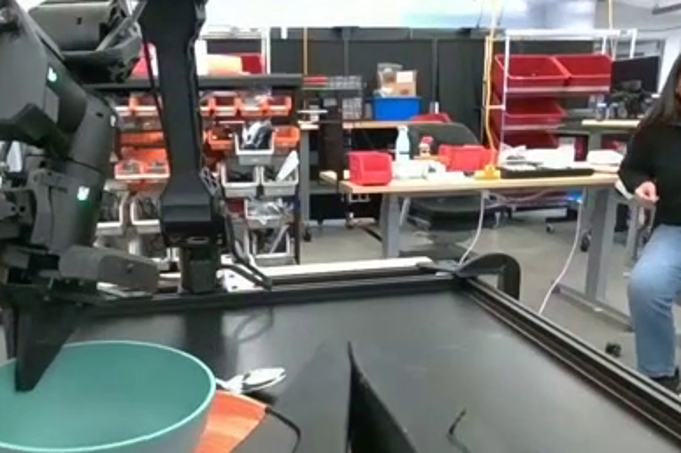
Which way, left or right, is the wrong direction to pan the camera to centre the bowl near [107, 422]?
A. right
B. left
A
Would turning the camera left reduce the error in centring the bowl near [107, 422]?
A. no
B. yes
B
